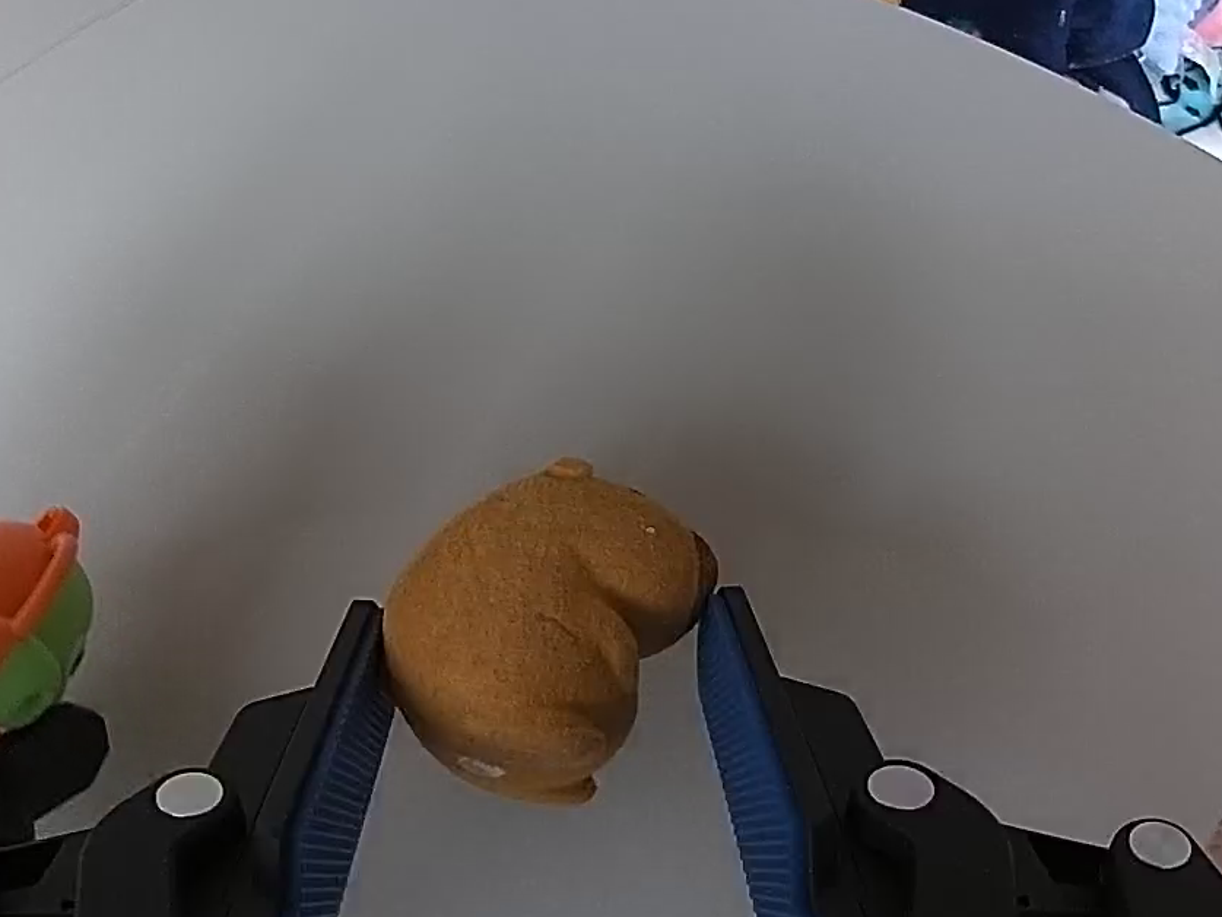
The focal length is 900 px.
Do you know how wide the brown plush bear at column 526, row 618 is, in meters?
approximately 0.032 m
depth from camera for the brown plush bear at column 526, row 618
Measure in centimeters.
approximately 10.2 cm
